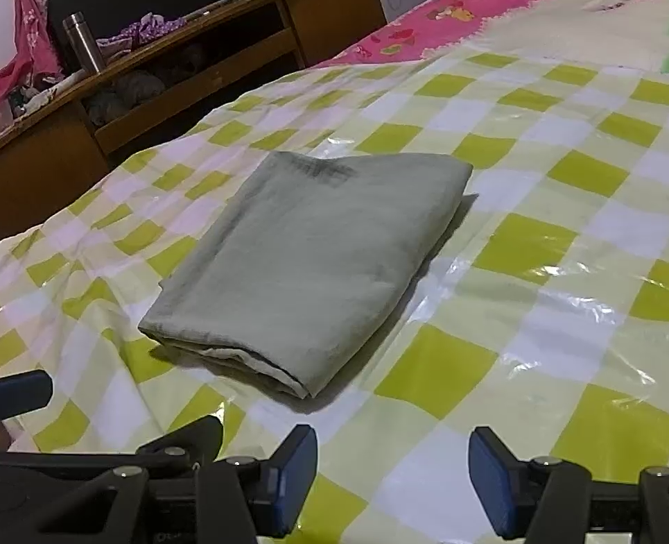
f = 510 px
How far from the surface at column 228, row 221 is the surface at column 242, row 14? roughly 110.5 cm
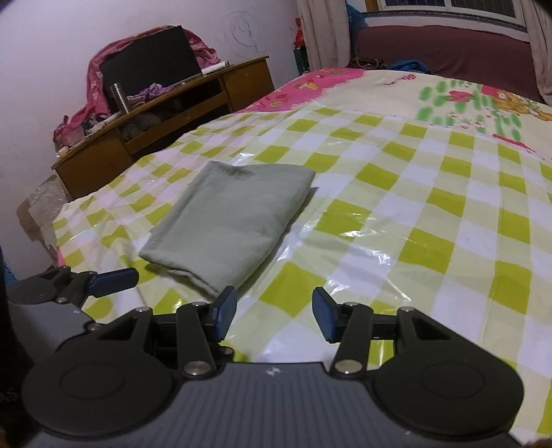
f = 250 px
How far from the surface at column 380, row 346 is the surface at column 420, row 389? roughly 14.8 cm
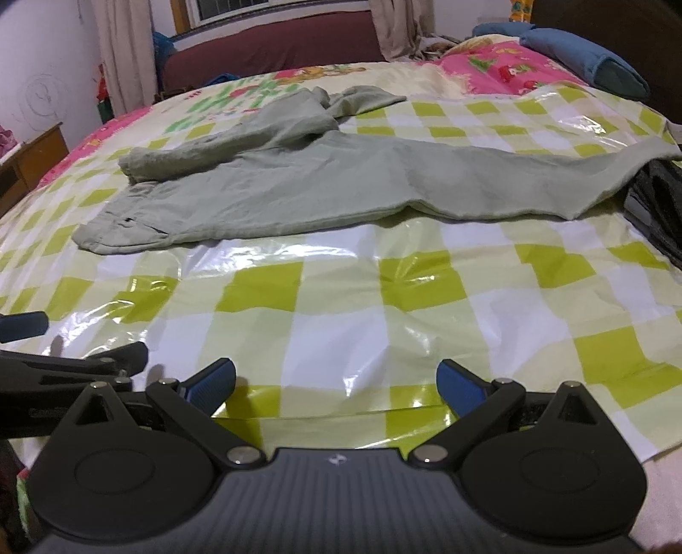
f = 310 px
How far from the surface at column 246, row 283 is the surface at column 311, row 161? roughly 19.9 cm
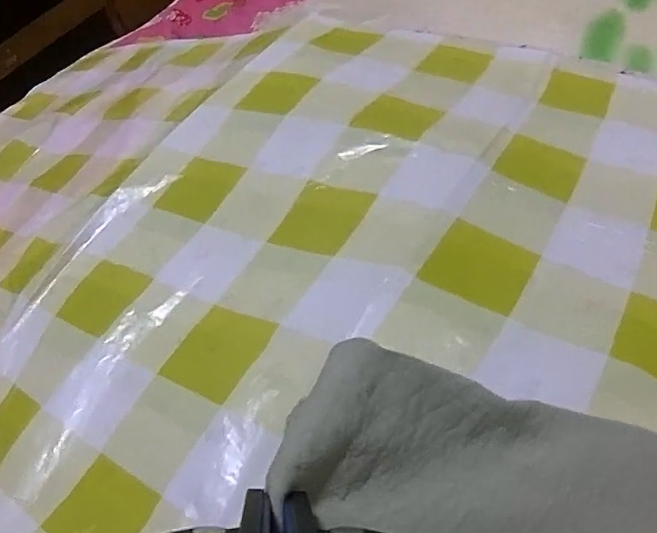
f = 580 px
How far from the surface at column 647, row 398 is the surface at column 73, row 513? roughly 29.7 cm
